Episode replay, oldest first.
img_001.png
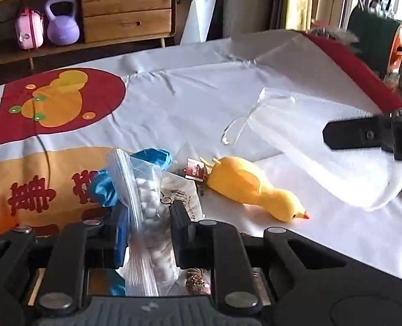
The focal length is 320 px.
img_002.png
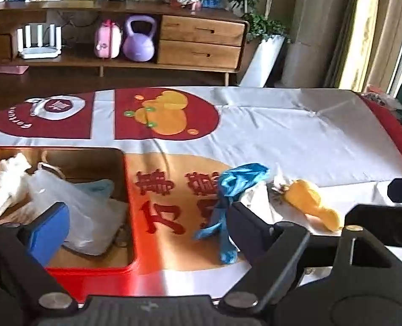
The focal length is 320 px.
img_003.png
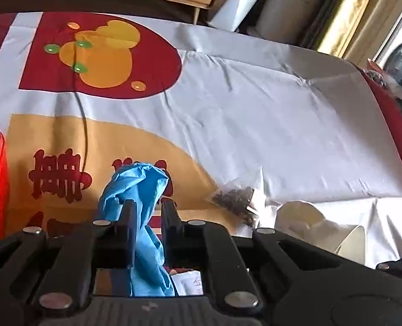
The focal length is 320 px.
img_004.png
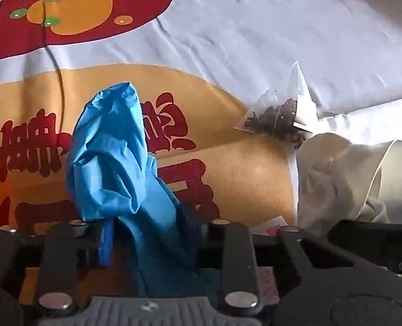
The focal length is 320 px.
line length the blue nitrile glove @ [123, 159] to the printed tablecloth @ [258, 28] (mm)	243
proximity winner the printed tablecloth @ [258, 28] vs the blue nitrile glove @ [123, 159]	blue nitrile glove
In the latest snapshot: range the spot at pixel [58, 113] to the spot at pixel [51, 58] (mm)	72
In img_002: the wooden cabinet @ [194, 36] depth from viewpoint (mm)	1720
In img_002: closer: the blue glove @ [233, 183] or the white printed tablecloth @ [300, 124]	blue glove
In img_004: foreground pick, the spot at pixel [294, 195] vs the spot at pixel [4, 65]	spot at pixel [294, 195]
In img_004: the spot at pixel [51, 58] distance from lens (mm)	241
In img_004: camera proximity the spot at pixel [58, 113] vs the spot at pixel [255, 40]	spot at pixel [58, 113]
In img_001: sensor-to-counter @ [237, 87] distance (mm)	540
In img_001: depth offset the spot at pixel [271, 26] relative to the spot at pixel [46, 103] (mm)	1363
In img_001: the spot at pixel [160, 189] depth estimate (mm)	161
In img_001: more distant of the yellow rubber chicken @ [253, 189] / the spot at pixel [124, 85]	spot at pixel [124, 85]
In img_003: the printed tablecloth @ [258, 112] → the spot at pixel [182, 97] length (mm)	116
